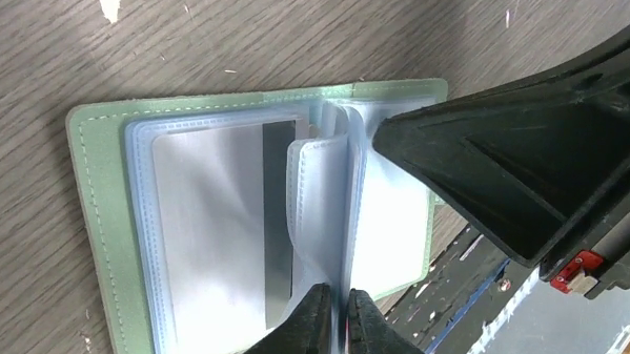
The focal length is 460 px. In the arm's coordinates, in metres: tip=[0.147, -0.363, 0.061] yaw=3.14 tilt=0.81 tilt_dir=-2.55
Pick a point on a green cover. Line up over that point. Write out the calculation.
Green cover: at (95, 121)
Going straight down, the gripper lands at: (262, 247)
Gap right in the picture: about -0.050 m
Gap up in the picture: about 0.057 m
Picture right, in the arm's axes = (cos(yaw), sin(yaw)) = (cos(3.14), sin(3.14)) = (-1.000, 0.002)
Picture up, in the arm's axes = (-sin(yaw), cos(yaw)) = (-0.002, -1.000)
Move = gap right * picture right + gap up * picture up = -0.050 * (-1.000, 0.002) + 0.057 * (-0.002, -1.000) = (0.050, -0.057) m
New position = tip + move = (0.147, -0.363) + (0.050, -0.057) = (0.197, -0.420) m
Length of the move = sqrt(0.050^2 + (-0.057)^2) = 0.076 m
Lined up to begin with (within 0.02 m)? 0.076 >= 0.02, so no
